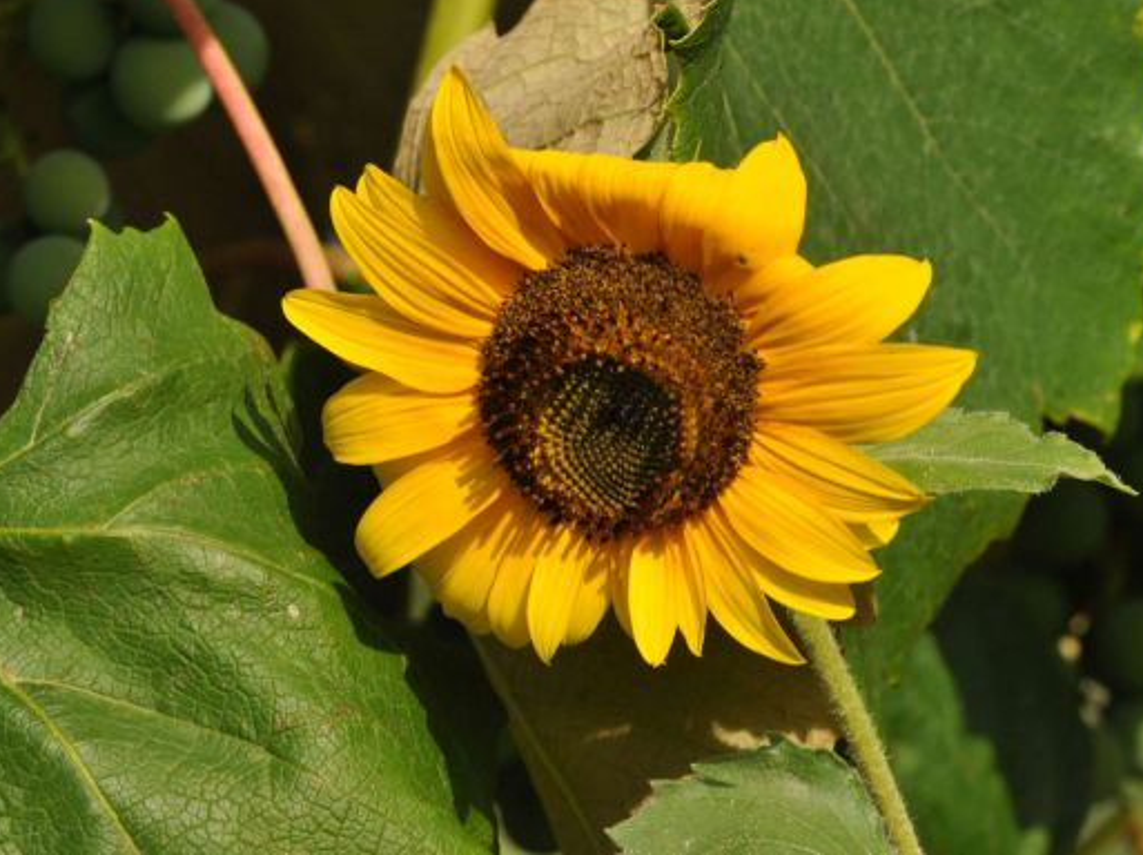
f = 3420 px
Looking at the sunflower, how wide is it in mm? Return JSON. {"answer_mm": 89}
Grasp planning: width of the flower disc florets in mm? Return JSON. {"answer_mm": 39}
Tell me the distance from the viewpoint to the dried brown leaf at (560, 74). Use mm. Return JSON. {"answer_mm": 496}
